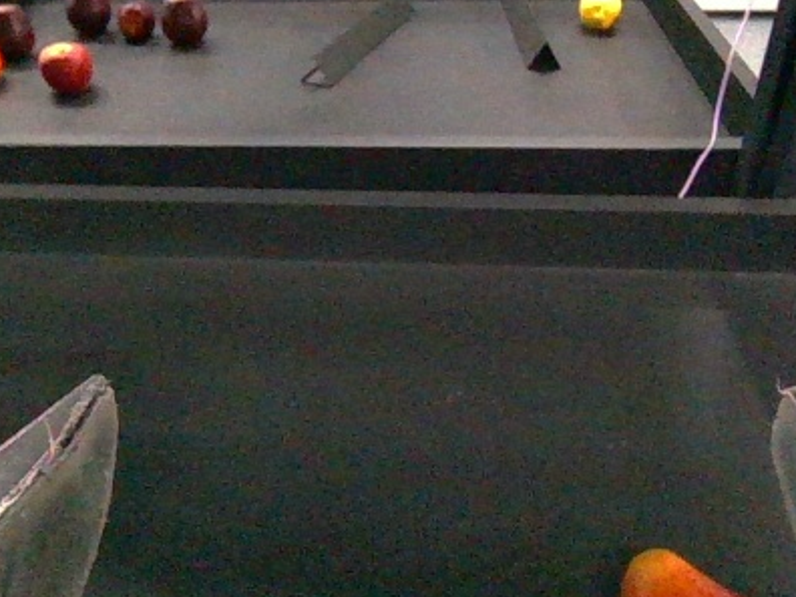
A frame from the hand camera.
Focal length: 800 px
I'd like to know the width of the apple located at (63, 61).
about 0.072m
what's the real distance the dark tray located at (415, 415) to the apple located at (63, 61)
about 0.790m
